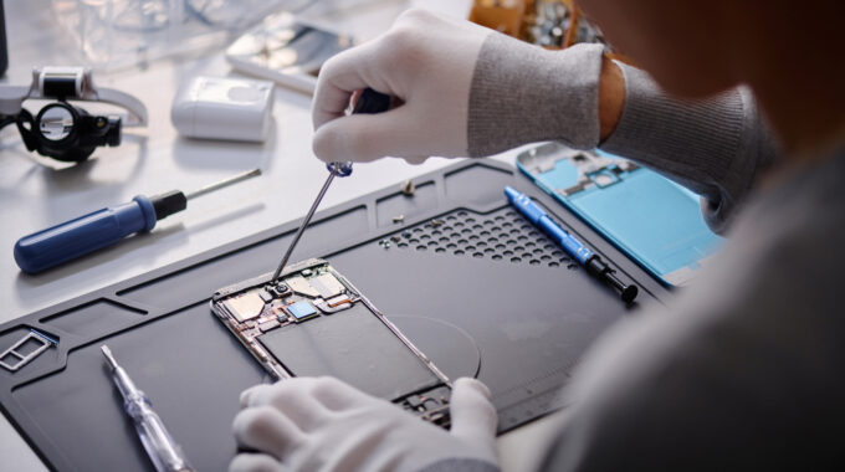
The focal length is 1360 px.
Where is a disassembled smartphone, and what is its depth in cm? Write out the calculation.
Position in the image: (331, 338)
Opposite edges: (221, 288), (450, 393)
Apparent size = sqrt((450 - 221)^2 + (393 - 288)^2) = 252 px
Real size: about 15.4 cm
Depth = focal length * real size / apparent size = 1360 * 15.4 / 252 = 83.1 cm
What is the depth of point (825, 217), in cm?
59.3
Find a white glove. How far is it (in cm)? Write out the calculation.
Position in the image: (456, 92)
Opposite edges: (315, 99), (598, 87)
Apparent size = sqrt((598 - 315)^2 + (99 - 87)^2) = 283 px
Real size: about 17.7 cm
Depth = focal length * real size / apparent size = 1360 * 17.7 / 283 = 85.1 cm
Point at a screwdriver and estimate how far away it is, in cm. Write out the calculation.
Position in the image: (105, 226)
Opposite edges: (15, 261), (259, 169)
Apparent size = sqrt((259 - 15)^2 + (261 - 169)^2) = 261 px
Real size: about 17.2 cm
Depth = focal length * real size / apparent size = 1360 * 17.2 / 261 = 89.6 cm
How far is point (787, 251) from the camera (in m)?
0.595
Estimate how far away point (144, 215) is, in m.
0.919
